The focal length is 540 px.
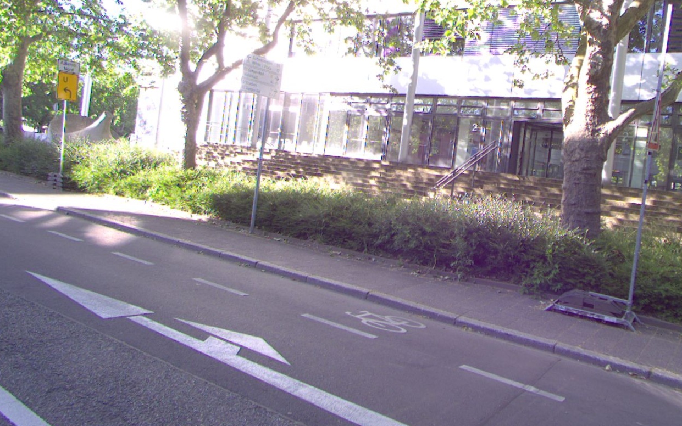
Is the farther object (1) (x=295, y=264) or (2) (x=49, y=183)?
(2) (x=49, y=183)

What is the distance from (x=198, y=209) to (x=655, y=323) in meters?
9.96

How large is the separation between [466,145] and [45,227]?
57.3 ft

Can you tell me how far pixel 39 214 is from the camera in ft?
39.4

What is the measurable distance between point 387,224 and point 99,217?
20.6ft

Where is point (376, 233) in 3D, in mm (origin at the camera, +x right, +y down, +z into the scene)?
(680, 368, 10057)

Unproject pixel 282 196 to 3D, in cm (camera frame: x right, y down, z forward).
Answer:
(-125, -36, 1224)

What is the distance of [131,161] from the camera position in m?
15.9

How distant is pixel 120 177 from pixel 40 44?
12729 mm

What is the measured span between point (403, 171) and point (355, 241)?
30.4 ft

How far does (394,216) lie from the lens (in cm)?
970

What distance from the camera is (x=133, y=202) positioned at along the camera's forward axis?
48.3 ft

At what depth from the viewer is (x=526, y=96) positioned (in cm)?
2109

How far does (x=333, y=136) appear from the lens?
2855 centimetres

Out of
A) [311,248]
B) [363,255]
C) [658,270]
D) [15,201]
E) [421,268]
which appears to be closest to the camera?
[658,270]

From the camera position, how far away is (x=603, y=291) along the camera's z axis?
744 cm

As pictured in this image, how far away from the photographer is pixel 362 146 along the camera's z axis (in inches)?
1044

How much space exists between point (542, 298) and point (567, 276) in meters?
0.49

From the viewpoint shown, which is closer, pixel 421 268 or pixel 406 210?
pixel 421 268

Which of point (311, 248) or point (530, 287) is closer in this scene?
point (530, 287)

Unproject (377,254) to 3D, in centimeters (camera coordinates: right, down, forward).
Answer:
(68, 72, 996)

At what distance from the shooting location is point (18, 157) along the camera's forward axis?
1848cm

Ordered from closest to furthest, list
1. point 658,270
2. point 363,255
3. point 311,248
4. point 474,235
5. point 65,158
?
point 658,270
point 474,235
point 363,255
point 311,248
point 65,158
